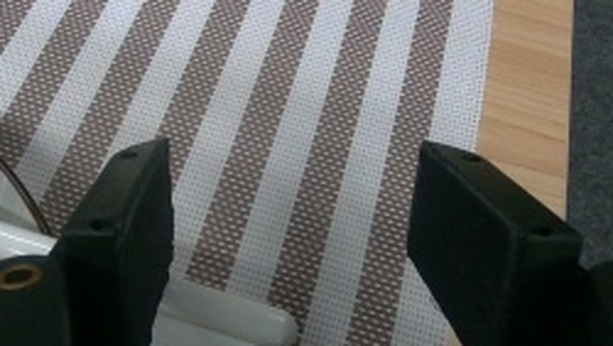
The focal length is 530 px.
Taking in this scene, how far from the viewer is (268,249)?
0.147 m

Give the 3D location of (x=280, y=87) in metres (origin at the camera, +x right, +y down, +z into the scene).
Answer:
(-0.009, -0.027, 0.169)

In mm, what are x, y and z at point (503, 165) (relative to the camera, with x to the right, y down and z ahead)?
(59, -2, 171)

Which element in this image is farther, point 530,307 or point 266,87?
point 266,87

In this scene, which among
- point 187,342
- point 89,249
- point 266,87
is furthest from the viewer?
point 266,87

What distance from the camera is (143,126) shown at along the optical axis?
6.10 inches

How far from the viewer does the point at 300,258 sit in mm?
148

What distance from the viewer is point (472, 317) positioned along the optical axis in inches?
3.34

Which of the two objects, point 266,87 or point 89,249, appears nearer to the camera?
point 89,249

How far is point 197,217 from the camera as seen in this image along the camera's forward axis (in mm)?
147

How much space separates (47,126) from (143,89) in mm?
31

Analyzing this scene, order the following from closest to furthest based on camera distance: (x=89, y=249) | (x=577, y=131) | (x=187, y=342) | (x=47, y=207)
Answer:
(x=89, y=249), (x=187, y=342), (x=47, y=207), (x=577, y=131)

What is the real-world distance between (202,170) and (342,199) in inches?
1.63

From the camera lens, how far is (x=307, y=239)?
15.0cm

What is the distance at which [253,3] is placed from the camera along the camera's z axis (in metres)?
0.180

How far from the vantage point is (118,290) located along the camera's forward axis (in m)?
0.068

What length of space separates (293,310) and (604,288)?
85 millimetres

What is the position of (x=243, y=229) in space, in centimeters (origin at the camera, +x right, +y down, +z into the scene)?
(-1.8, 1.6, 14.8)

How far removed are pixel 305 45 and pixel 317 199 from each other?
0.178ft

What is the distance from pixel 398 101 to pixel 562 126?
0.177 feet

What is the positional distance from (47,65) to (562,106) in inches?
6.57

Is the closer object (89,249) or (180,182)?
(89,249)

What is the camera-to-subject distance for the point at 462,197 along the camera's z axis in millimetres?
87
